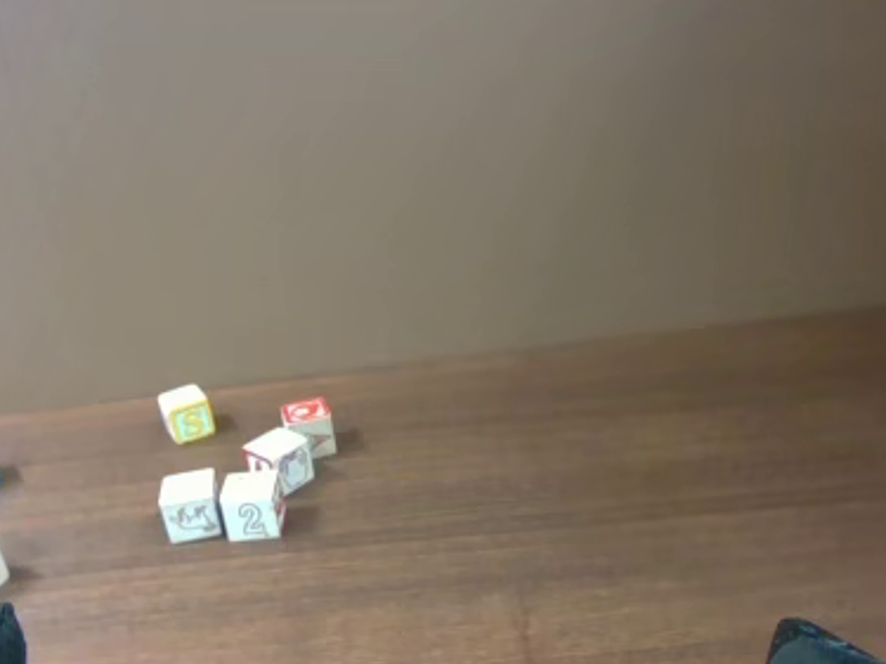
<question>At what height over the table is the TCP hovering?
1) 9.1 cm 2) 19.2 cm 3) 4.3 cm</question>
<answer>2</answer>
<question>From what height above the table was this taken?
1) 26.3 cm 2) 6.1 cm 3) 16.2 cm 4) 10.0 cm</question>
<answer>1</answer>
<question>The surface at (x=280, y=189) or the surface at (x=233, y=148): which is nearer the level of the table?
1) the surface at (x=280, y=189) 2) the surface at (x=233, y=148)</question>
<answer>1</answer>
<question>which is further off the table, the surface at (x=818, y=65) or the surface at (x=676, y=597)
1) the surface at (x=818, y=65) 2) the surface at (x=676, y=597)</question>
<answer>1</answer>
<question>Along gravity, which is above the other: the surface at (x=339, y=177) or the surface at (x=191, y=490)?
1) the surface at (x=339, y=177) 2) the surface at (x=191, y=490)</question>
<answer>1</answer>
